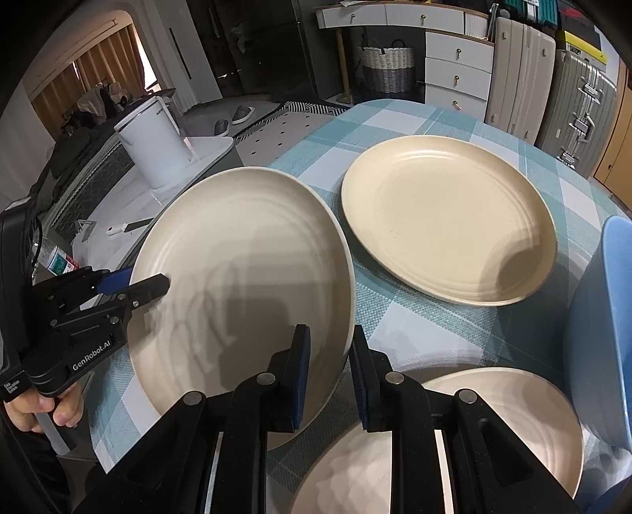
Give an estimate of the distance between the point at (322, 443) and the point at (269, 346). (Unit: inches) A rough figure will do. Answer in JSON.
Answer: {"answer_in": 3}
Give an estimate of the distance between the point at (312, 83) and the point at (368, 339). (Unit: inches) A rough figure will do. Answer in JSON.
Answer: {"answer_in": 68}
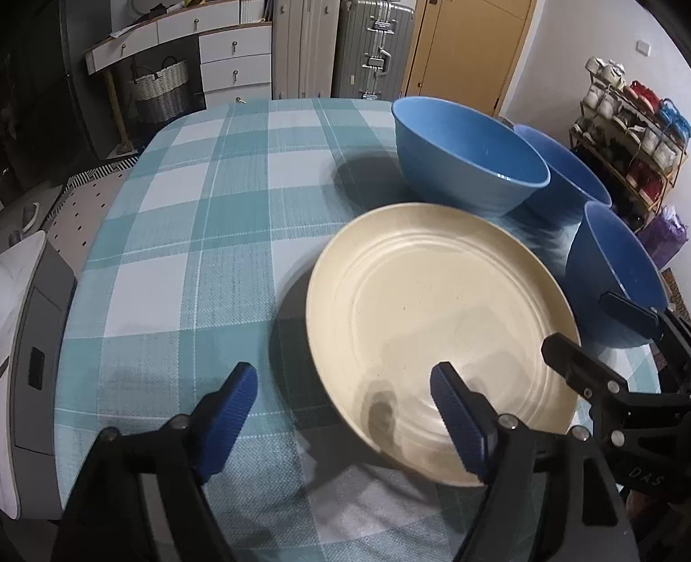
Give an estimate of the distance between the point at (227, 221) and the point at (138, 297). (Unit: inches) A rough figure will do. Answer in JSON.
Answer: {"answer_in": 4}
Give an estimate of the distance between the point at (271, 101) and the point at (279, 57). (Unit: inches) A rough figure will do. Answer in JSON.
Answer: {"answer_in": 36}
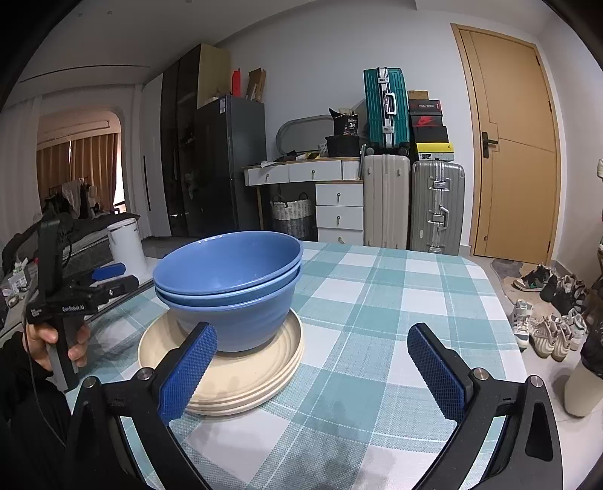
Give an estimate of the distance between the point at (207, 106) and the point at (155, 328). (Unit: inches) A rough figure will do. Answer in JSON.
Answer: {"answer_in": 85}
Give an estimate of the distance between the point at (464, 211) and the point at (401, 270). (Unit: inches) A rough figure will do. Answer in JSON.
Answer: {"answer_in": 63}
